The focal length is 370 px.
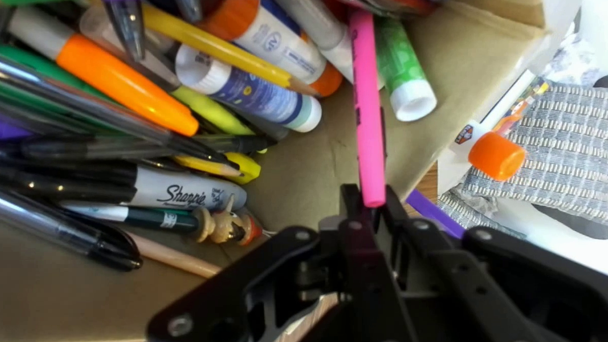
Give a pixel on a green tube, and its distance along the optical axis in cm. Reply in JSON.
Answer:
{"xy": [403, 69], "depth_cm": 18.1}

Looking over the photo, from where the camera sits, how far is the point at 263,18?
5.84 inches

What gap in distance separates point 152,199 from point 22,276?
5.8cm

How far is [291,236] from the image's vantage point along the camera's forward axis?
0.118m

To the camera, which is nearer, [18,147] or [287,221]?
[18,147]

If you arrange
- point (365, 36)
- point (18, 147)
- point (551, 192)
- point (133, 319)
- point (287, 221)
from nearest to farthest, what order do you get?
1. point (18, 147)
2. point (133, 319)
3. point (365, 36)
4. point (287, 221)
5. point (551, 192)

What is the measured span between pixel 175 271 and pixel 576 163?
4.819ft

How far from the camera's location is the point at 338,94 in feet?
0.737

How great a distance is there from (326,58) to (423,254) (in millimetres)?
116

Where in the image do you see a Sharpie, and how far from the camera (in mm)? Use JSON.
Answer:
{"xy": [187, 189], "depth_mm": 185}

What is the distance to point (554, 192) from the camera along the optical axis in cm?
130.0

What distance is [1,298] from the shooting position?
11.2 cm

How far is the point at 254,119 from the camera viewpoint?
0.205 meters

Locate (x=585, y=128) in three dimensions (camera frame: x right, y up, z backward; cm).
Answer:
(93.2, 14.1, -125.2)

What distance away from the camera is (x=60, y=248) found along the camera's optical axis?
14.0 centimetres

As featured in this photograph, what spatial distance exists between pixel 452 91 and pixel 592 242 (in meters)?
1.755

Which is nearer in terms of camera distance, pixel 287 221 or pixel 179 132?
pixel 179 132

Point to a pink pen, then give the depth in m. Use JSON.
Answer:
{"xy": [368, 110], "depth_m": 0.164}

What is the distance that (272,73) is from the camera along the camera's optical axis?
0.468ft

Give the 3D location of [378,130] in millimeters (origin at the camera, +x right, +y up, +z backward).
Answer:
(32, 17, -162)
